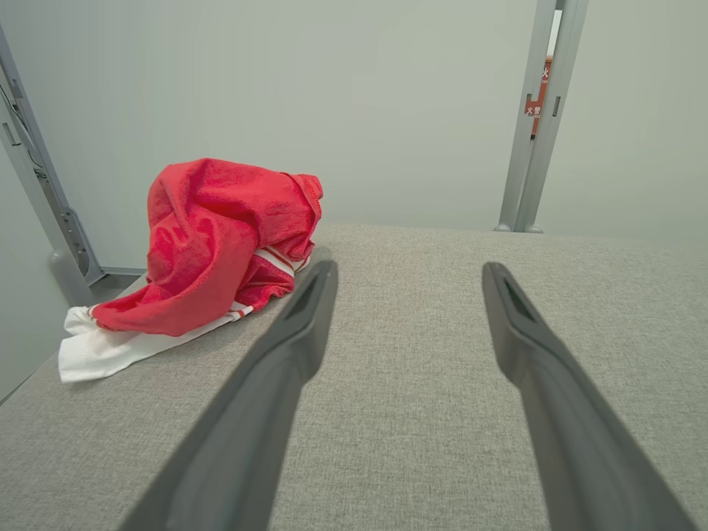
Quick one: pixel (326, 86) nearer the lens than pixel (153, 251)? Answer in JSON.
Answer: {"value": false}
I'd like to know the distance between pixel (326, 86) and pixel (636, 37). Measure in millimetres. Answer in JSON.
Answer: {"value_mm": 535}
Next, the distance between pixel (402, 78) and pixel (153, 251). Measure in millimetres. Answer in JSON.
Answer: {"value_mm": 534}
